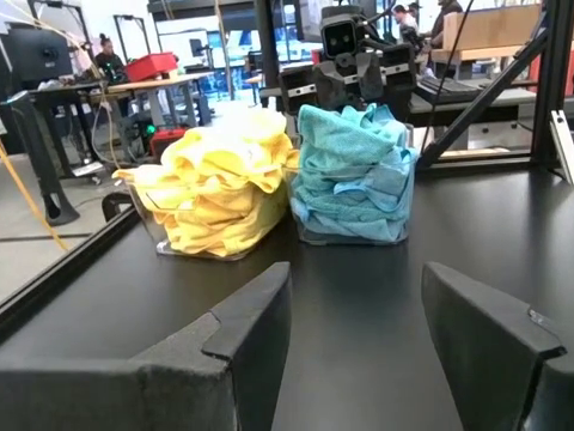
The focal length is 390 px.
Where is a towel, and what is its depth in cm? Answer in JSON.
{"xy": [355, 178], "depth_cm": 45.3}
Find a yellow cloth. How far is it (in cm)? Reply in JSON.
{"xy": [212, 193], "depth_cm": 45.8}
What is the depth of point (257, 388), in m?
0.07
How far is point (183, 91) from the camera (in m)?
4.67
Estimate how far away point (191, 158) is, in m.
0.46
